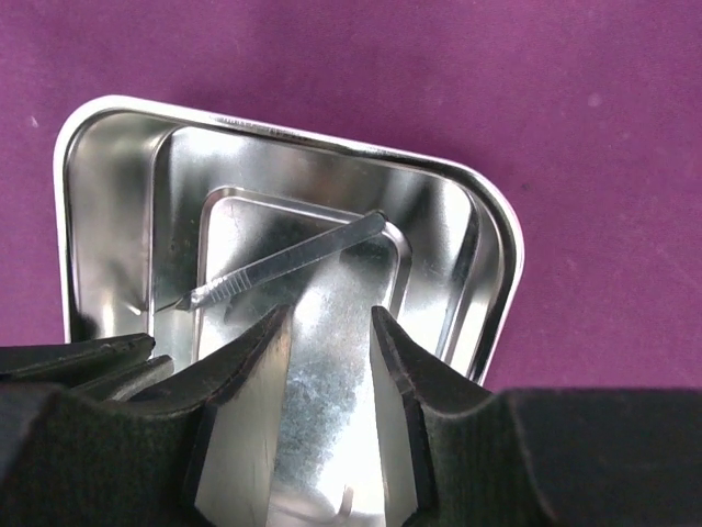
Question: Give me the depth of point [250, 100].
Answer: 16.9 centimetres

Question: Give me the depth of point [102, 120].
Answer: 14.3 centimetres

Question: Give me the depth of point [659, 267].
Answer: 15.7 centimetres

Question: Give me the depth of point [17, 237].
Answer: 21.4 centimetres

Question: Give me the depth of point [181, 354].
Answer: 21.6 centimetres

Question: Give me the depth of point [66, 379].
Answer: 14.3 centimetres

